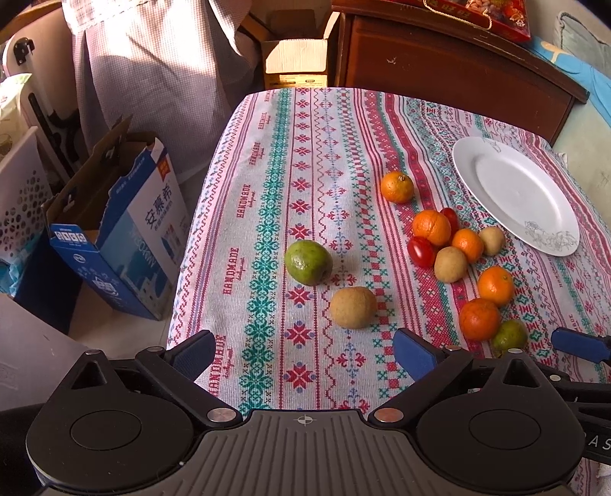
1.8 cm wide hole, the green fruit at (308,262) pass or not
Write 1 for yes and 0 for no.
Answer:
0
